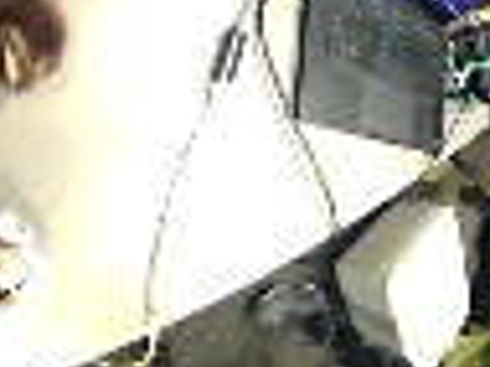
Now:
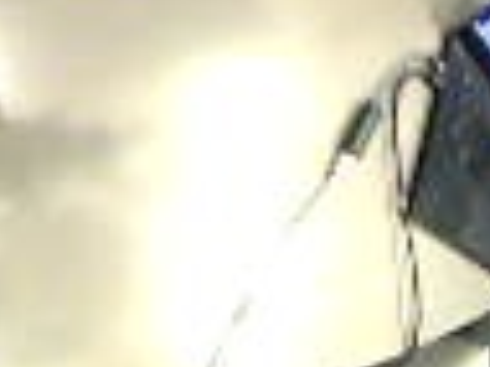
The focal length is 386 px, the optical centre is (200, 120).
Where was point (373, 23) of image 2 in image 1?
out of view
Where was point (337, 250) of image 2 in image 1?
[233, 163]
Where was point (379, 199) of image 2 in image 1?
[263, 110]
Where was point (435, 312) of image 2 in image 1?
[350, 195]
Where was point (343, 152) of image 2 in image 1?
[214, 80]
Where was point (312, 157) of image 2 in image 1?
[186, 89]
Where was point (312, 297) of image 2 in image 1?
[219, 208]
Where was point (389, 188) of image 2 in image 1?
[271, 99]
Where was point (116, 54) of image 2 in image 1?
out of view
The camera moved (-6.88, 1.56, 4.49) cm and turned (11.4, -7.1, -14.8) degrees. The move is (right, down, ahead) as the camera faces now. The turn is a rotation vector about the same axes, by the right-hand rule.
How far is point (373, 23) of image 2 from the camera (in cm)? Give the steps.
In image 1: out of view, so can't triangulate
Estimated depth ~ 39.8 cm
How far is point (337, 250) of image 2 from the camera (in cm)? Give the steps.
In image 1: (233, 163)
Lens distortion: too large to triangulate
Estimated depth ~ 34.6 cm
